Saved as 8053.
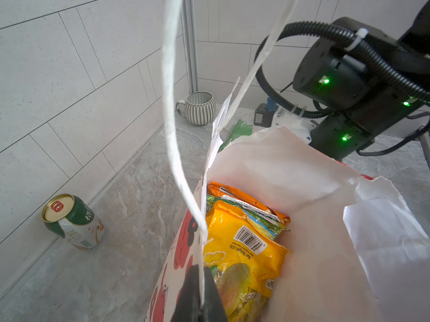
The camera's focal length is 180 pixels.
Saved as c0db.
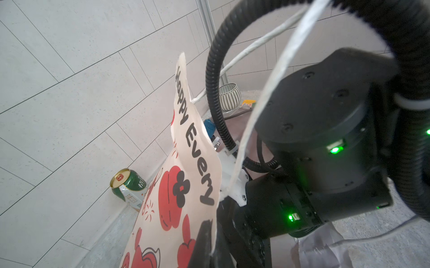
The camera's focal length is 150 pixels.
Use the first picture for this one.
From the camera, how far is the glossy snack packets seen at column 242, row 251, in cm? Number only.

25

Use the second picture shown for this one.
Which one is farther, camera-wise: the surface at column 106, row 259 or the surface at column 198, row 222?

surface at column 106, row 259

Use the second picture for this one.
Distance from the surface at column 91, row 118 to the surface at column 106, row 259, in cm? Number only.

33

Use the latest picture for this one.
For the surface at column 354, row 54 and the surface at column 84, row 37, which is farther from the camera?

surface at column 84, row 37

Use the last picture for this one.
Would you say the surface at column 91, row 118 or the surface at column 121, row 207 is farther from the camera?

surface at column 121, row 207

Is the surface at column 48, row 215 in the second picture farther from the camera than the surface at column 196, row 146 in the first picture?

no

